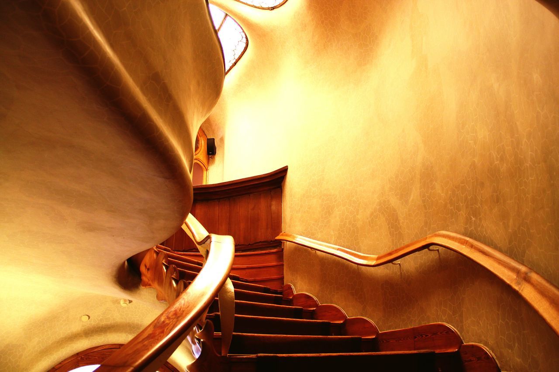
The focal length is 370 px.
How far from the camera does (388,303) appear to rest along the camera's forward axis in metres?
2.74

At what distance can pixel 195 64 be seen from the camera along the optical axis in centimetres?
204

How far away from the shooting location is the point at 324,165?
3977 millimetres

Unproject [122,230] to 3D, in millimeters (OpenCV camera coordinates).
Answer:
(-872, 250, 2078)

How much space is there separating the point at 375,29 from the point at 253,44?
2690 millimetres

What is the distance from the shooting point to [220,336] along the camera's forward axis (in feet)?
6.23

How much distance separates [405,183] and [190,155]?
1.63 metres

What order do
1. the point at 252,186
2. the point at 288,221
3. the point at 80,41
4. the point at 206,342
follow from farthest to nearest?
the point at 252,186, the point at 288,221, the point at 206,342, the point at 80,41

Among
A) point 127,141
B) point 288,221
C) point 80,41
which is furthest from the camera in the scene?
point 288,221

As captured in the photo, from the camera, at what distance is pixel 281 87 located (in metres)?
5.20

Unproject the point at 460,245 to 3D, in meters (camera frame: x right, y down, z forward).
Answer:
(0.95, 0.31, 1.97)

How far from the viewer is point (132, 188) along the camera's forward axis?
169cm

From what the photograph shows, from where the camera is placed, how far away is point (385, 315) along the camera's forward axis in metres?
2.75

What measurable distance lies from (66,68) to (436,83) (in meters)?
2.32

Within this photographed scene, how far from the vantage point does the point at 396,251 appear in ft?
8.35

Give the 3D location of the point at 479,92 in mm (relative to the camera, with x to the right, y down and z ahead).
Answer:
(1162, -544, 2176)

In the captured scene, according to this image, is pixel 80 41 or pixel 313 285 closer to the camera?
pixel 80 41

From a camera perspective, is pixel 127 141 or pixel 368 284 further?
pixel 368 284

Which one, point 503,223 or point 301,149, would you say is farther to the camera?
point 301,149

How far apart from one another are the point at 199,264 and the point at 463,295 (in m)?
2.46

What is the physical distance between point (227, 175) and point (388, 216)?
369 cm

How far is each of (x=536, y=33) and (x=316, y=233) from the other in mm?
2589

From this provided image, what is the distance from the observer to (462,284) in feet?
6.85
